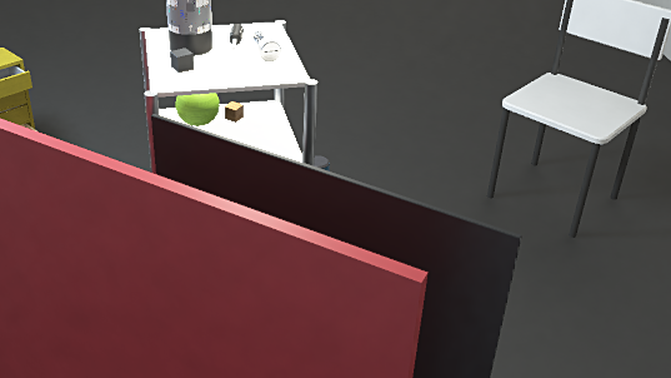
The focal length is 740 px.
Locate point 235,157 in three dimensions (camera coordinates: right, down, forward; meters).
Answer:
(-0.147, -0.047, 1.086)

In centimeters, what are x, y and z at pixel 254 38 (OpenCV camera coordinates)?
(-14.3, -26.5, 128.9)

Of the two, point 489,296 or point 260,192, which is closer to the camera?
point 489,296

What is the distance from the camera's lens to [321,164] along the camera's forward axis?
1708 millimetres

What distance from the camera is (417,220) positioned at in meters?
0.982

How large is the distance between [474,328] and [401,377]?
167 millimetres

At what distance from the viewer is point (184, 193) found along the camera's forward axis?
0.933m

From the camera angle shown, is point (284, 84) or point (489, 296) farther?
point (284, 84)

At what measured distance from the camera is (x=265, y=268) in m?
0.923

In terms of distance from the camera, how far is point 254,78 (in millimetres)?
1201

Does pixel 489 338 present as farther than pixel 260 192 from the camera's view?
No

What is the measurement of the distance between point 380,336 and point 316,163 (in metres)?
0.863

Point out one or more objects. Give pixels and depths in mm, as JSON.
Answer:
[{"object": "cube", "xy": [181, 60], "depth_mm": 1194}, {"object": "bolt", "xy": [266, 46], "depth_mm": 1236}]

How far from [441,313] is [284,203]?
27.0cm

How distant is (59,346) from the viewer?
126.2 cm

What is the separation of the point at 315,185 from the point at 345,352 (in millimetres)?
236

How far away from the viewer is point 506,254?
942 millimetres

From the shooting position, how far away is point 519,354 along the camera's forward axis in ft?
8.155
